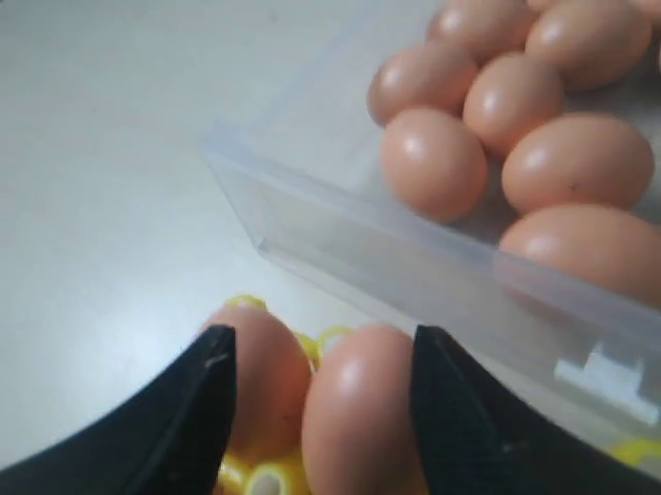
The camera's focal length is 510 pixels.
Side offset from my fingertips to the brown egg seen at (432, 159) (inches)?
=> 1.8 in to the right.
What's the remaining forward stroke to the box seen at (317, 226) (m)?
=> 0.100 m.
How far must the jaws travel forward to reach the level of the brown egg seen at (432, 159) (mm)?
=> 107 mm.
